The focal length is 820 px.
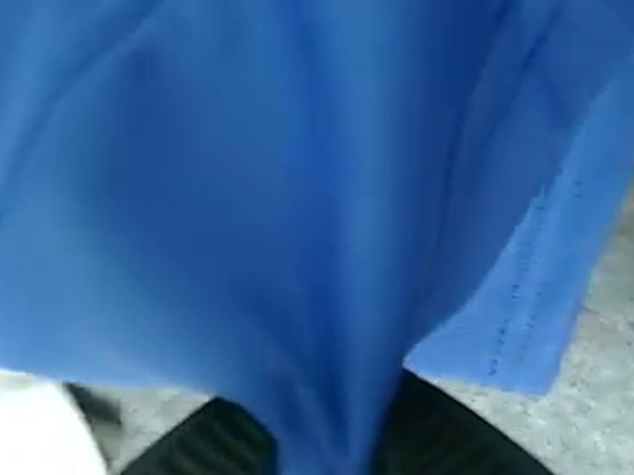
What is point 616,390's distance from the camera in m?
0.21

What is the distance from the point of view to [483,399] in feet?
0.69

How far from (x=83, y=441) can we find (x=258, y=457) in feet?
0.42

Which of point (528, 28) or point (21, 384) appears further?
point (21, 384)

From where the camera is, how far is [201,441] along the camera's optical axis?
0.11 meters

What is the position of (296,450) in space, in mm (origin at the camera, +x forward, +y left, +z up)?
(118, 3, -30)

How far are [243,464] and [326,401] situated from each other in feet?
0.06

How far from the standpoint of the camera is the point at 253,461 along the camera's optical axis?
0.11 m

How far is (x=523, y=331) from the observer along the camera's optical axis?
0.589ft

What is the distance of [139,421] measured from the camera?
22.0 centimetres

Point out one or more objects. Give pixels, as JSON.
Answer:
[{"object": "blue shirt", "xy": [238, 116]}]

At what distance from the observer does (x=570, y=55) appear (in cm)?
15.6

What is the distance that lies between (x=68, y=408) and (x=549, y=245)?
0.425 ft

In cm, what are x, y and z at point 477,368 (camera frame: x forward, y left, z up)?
(18.4, -3.6, -2.9)

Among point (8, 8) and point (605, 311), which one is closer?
point (8, 8)

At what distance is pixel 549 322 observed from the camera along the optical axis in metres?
0.18
